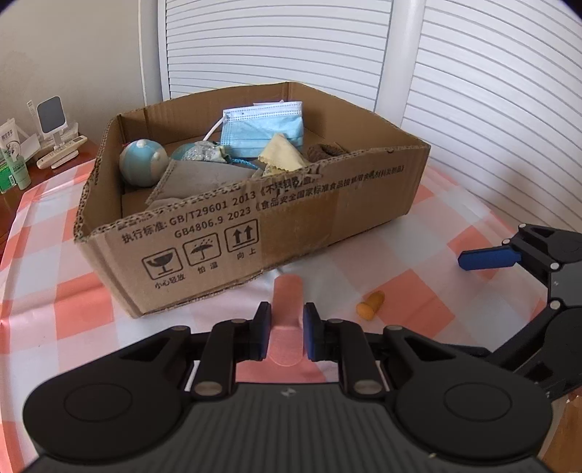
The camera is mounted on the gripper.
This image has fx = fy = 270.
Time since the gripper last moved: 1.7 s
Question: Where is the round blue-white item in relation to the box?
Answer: Inside the box

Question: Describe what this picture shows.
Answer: A black gripper is over a pink and white checked surface, with a pink strip between its fingers, a small orange item nearby and an open brown box of assorted things behind.

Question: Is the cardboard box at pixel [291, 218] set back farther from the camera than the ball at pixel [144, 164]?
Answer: no

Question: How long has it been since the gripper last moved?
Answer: 1.7 s

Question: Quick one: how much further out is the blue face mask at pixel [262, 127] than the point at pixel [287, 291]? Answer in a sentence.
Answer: The blue face mask at pixel [262, 127] sits 0.11 m further back.

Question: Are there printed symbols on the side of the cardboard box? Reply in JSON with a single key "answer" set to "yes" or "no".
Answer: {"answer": "yes"}

